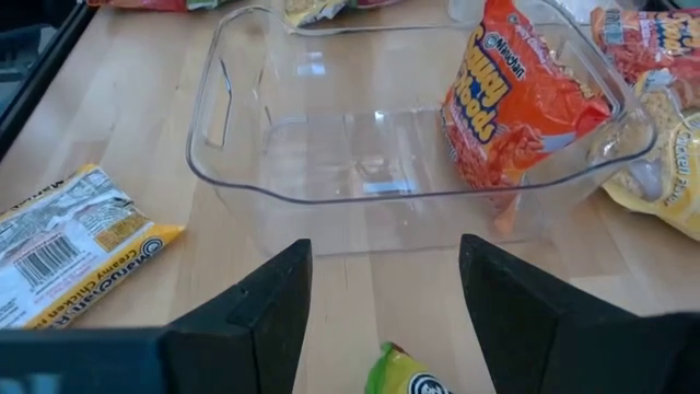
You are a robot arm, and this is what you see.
Q: If you scanned the image starting at its left edge, which would you reach last, the green-and-yellow packet located at 406,374 or the red packet located at 514,97?
A: the red packet
Q: To move the red packet located at 514,97 off the picture by the shortest route, should it be slid right or left?
A: right
Q: After turning the picture upside down, would the red packet located at 514,97 end up nearer the bottom edge than the green-and-yellow packet located at 406,374?
A: yes
